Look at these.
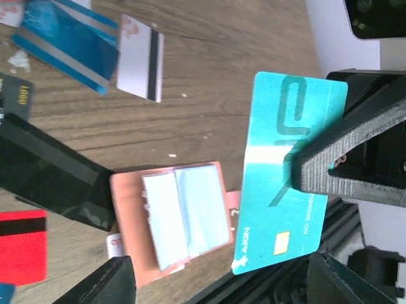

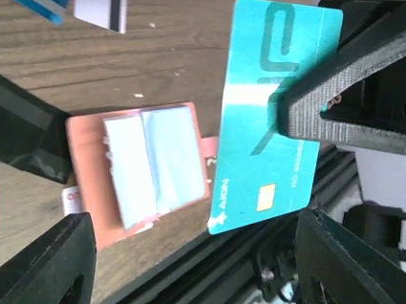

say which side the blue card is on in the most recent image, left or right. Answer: right
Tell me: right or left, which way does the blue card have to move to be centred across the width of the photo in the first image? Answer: left
